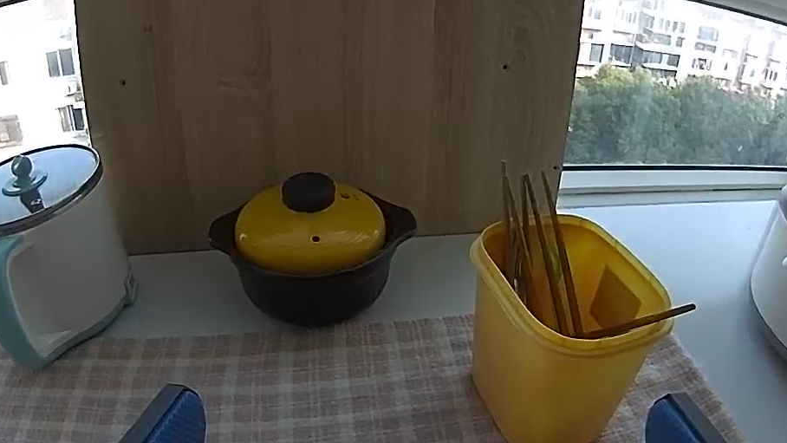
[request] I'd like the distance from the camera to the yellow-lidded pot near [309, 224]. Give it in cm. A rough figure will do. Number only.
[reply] 47
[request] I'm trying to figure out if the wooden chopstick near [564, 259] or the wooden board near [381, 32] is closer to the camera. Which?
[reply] wooden chopstick
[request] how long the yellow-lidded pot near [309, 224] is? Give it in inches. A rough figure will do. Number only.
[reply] 6
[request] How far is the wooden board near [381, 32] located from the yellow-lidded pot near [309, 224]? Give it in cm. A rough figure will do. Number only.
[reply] 21
